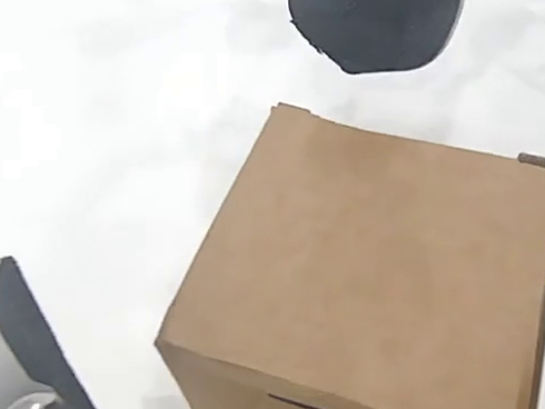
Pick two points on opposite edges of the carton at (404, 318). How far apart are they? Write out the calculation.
Physical size ≈ 8.1 cm
Endpoints: (187, 272), (544, 348)
Size in the image = √((544 - 187)² + (348 - 272)²) = 365 px
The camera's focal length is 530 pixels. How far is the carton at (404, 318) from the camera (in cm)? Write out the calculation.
Depth = focal length × physical size / size in the image = 530 × 8.1 / 365 = 11.8 cm
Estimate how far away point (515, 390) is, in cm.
10.8
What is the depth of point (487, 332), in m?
0.12
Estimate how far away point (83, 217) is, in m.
0.23
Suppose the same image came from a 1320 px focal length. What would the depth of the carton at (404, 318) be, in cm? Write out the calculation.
Depth = focal length × physical size / size in the image = 1320 × 8.1 / 365 = 29.3 cm
